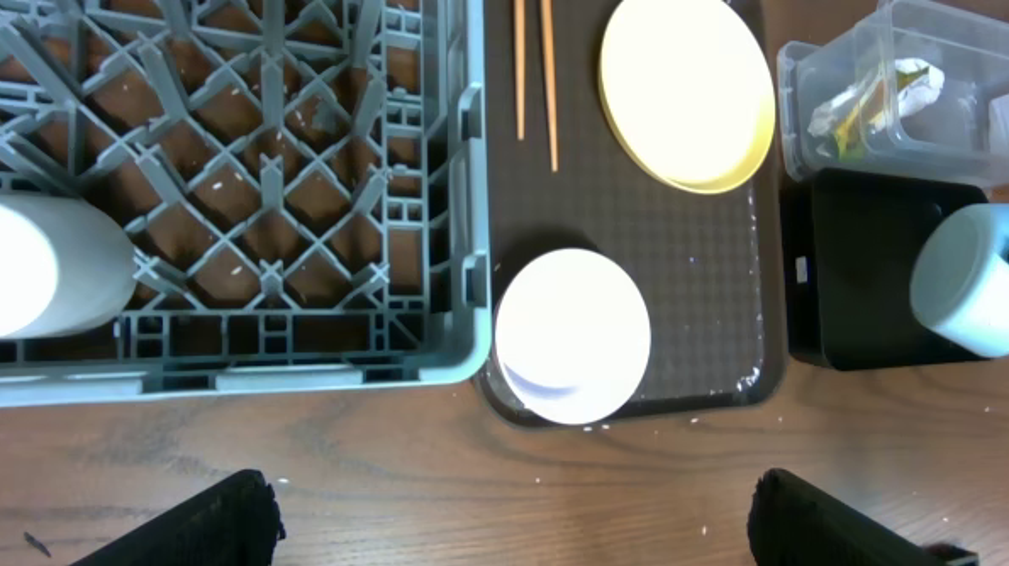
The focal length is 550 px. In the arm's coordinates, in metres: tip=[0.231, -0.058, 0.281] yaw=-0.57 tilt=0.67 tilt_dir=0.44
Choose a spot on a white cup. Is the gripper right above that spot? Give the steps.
White cup: pixel (48, 285)
Going straight down, the gripper lands at: (332, 398)
Offset right in the picture ≈ -0.126 m
Offset up in the picture ≈ 0.055 m
Picture right, in the arm's axes = (cos(yaw), sin(yaw)) = (cos(-0.57), sin(-0.57)) = (0.842, -0.540)
Picture up, in the arm's axes = (-sin(yaw), cos(yaw)) = (0.540, 0.842)
Move = offset right * picture right + offset up * picture up = -0.126 * (0.842, -0.540) + 0.055 * (0.540, 0.842) = (-0.076, 0.114) m
Target = tip + move = (0.231, -0.058) + (-0.076, 0.114) = (0.155, 0.056) m
Distance to move = sqrt((-0.076)^2 + 0.114^2) = 0.137 m
Lined up (within 0.02 m)? 0.137 >= 0.02, so no
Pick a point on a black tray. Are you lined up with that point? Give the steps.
Black tray: pixel (692, 243)
Going straight down, the gripper lands at: (332, 398)
Offset right in the picture ≈ 0.294 m
Offset up in the picture ≈ 0.129 m
Picture right, in the arm's axes = (cos(yaw), sin(yaw)) = (cos(-0.57), sin(-0.57)) = (0.842, -0.540)
Picture up, in the arm's axes = (-sin(yaw), cos(yaw)) = (0.540, 0.842)
Move = offset right * picture right + offset up * picture up = 0.294 * (0.842, -0.540) + 0.129 * (0.540, 0.842) = (0.317, -0.050) m
Target = tip + move = (0.231, -0.058) + (0.317, -0.050) = (0.548, -0.108) m
Distance to move = sqrt(0.317^2 + (-0.050)^2) = 0.321 m
Lined up (within 0.02 m)? 0.321 >= 0.02, so no
